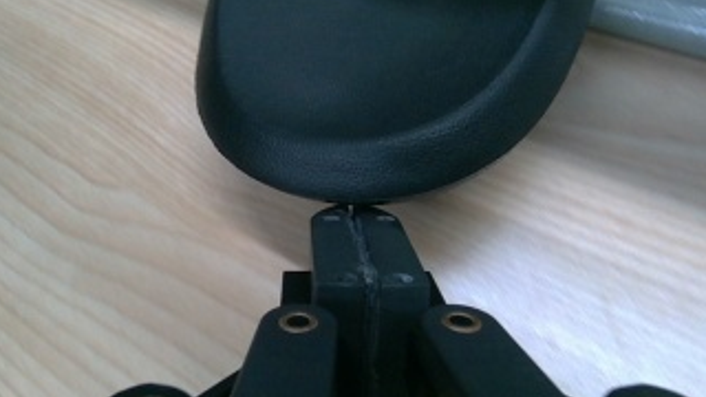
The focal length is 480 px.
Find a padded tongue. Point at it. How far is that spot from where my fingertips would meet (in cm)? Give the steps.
Where the fingertips would meet: pixel (350, 248), depth: about 11.2 cm
Padded tongue: pixel (387, 60), depth: about 10.1 cm
Ahead = object depth - fingertip depth = 10.1 - 11.2 = -1.1 cm
Right of the fingertips: about 0.7 cm
Down from the fingertips: about -4.0 cm
Total distance = sqrt(ahead^2 + right^2 + down^2) = sqrt((-1.1)^2 + 0.7^2 + (-4.0)^2) = 4.2 cm
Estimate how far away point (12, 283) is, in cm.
15.4
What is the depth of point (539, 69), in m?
0.09
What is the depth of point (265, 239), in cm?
13.7
